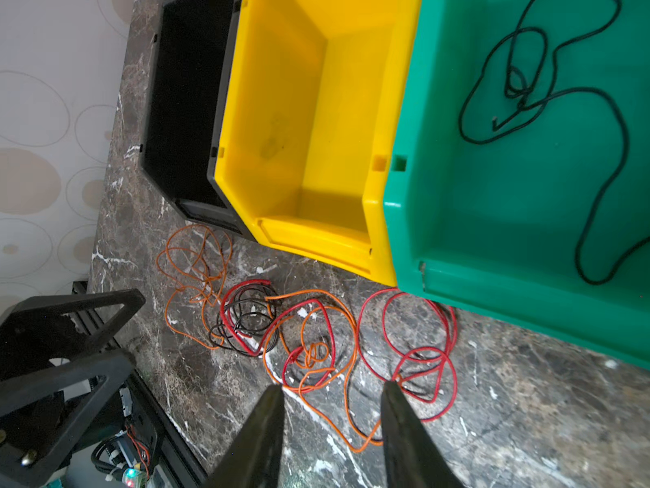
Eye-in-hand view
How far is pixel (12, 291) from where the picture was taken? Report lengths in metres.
0.513m
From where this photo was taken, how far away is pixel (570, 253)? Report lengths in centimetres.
13.8cm
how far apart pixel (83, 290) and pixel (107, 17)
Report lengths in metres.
0.483m
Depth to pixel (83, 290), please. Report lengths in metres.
0.568m
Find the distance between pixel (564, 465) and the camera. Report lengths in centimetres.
13.9cm
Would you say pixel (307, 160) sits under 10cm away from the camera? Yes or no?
No
